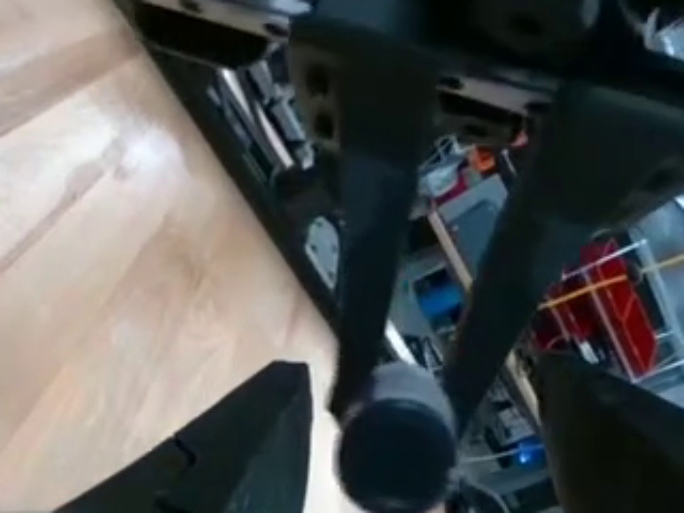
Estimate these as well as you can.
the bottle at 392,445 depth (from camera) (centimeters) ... 10.5
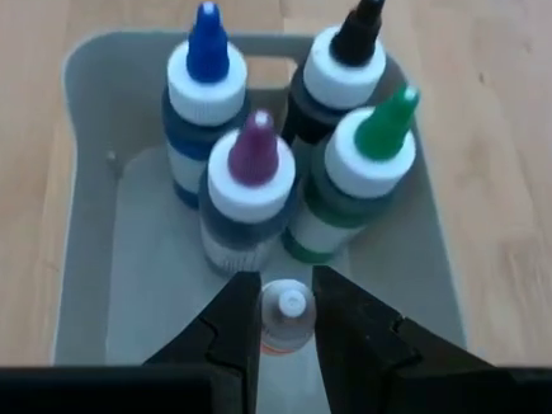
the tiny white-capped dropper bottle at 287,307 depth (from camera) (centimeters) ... 9.5
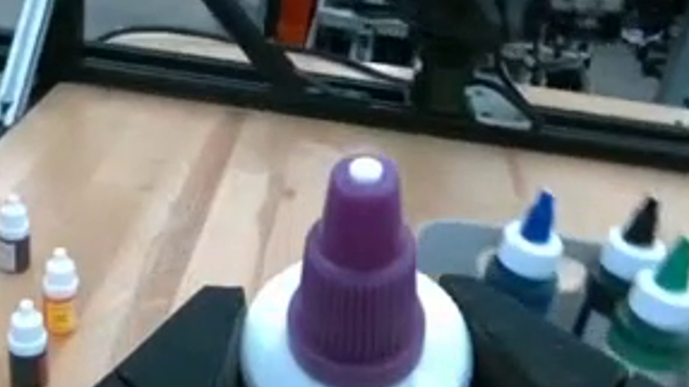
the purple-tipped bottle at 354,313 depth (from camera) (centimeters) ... 7.9
